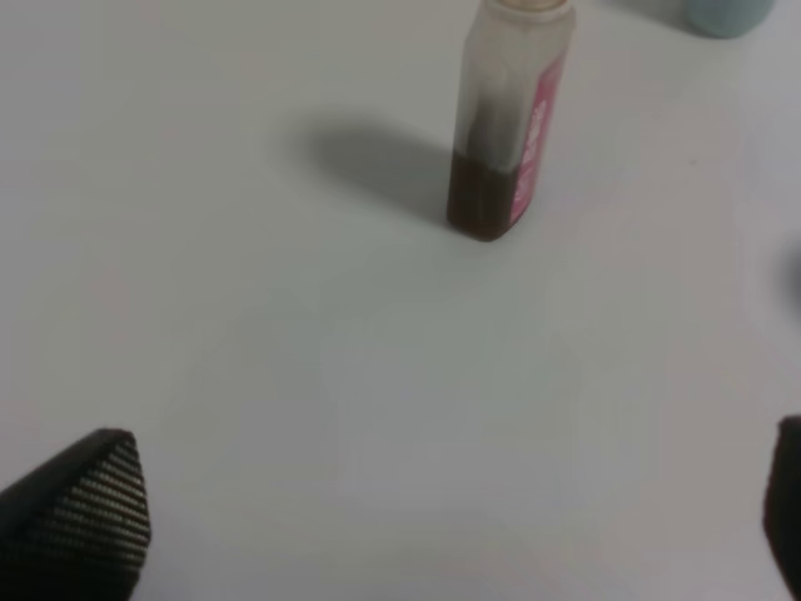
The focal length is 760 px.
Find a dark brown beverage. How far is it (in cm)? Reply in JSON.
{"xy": [482, 190], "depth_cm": 38.0}
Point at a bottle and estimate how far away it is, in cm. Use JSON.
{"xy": [518, 40], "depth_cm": 31.2}
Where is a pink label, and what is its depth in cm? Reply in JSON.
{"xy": [532, 137], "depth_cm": 35.2}
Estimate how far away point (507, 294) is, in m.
0.389
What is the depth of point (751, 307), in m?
0.392
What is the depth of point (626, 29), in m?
0.548
